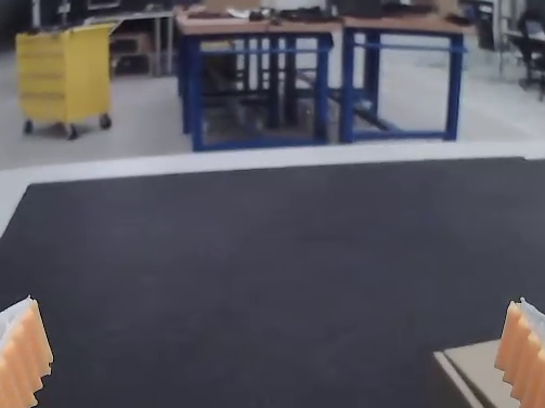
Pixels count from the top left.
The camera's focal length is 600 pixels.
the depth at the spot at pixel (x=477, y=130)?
Depth: 458.8 cm.
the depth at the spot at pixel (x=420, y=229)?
Depth: 74.6 cm.
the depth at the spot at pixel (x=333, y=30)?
Depth: 301.4 cm.
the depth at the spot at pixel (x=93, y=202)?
Depth: 83.7 cm.
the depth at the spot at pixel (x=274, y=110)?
Depth: 450.1 cm.
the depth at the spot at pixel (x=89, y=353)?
Depth: 48.5 cm.
